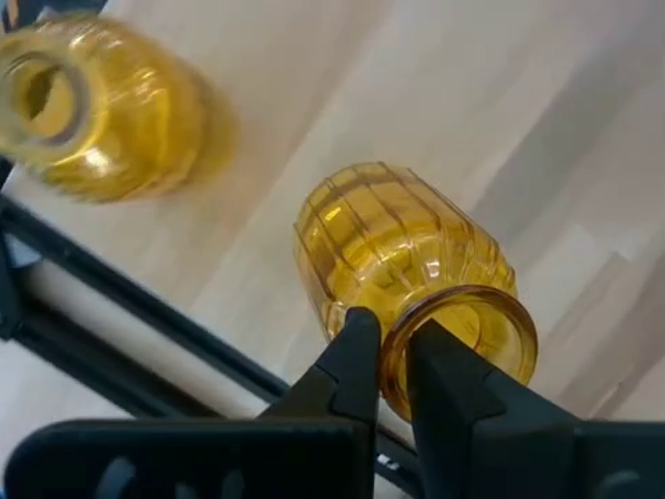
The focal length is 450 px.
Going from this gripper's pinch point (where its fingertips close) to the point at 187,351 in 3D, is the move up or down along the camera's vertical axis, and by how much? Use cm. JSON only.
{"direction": "down", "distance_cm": 4.0}

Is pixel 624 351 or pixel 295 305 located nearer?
pixel 295 305

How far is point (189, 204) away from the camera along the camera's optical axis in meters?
0.225

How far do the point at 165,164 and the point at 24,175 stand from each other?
0.361ft

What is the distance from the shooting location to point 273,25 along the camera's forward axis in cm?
21.1

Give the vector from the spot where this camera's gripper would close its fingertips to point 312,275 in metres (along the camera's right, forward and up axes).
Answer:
(-0.021, 0.026, 0.012)

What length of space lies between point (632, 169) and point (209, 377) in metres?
0.283

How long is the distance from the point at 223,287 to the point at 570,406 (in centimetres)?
22.7

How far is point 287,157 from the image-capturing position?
8.65 inches

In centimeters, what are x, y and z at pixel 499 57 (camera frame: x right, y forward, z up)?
(7.9, 20.8, 9.1)

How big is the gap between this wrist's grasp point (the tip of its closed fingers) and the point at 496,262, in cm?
3.2

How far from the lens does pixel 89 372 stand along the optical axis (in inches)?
10.65

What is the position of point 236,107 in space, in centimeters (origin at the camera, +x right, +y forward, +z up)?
(-4.6, 21.7, 6.8)

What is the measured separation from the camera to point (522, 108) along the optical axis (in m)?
0.211

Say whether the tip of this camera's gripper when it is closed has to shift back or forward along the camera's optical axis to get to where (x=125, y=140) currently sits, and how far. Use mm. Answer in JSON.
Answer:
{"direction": "forward", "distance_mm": 34}

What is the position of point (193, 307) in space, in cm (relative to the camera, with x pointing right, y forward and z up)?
(-7.1, 23.3, -2.9)

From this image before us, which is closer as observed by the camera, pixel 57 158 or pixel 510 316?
pixel 510 316

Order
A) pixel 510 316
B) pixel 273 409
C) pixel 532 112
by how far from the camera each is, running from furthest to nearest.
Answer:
1. pixel 532 112
2. pixel 510 316
3. pixel 273 409

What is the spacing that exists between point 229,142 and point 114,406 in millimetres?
188

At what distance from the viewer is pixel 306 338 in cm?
23.3

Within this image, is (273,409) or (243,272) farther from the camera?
(243,272)

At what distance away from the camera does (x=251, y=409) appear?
28.2 cm

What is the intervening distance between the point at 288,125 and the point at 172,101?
2.61 inches

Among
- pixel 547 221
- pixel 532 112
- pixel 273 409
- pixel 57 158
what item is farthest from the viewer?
pixel 547 221

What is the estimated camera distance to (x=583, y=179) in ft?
0.838

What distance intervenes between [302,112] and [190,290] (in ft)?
0.344

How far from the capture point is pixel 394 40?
209 millimetres
